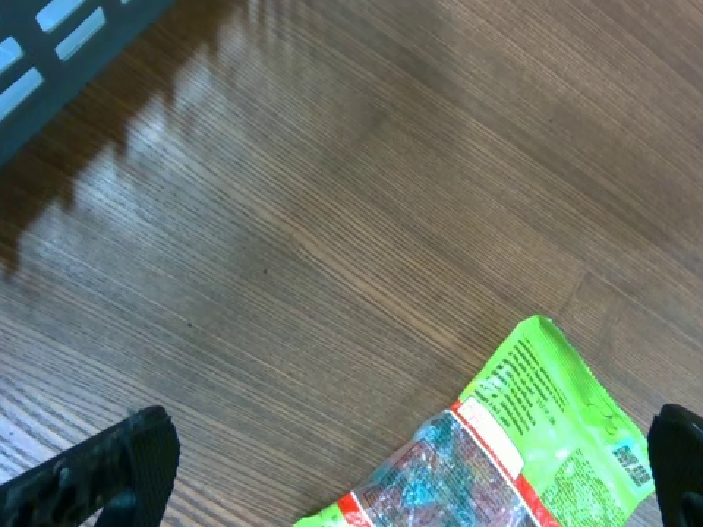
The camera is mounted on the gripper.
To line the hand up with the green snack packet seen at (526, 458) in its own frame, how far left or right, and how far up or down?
Right: 6.1 cm and down: 13.6 cm
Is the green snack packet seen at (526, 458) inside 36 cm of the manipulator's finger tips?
Yes
